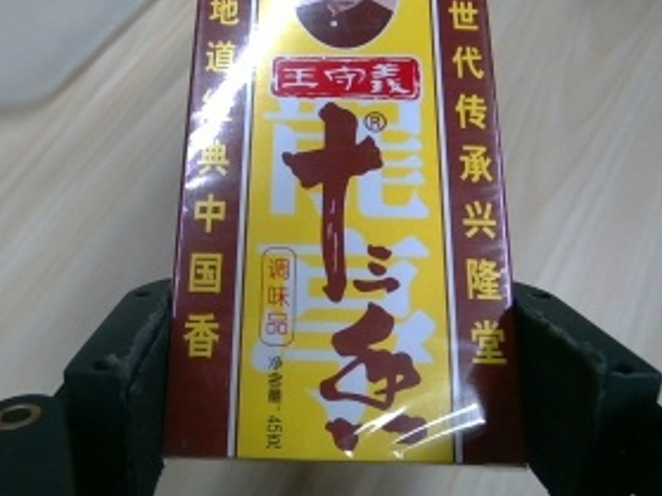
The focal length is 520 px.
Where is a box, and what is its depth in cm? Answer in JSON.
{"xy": [342, 347], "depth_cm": 8.4}
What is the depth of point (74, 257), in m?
0.158
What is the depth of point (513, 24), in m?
0.202
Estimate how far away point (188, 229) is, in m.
0.090
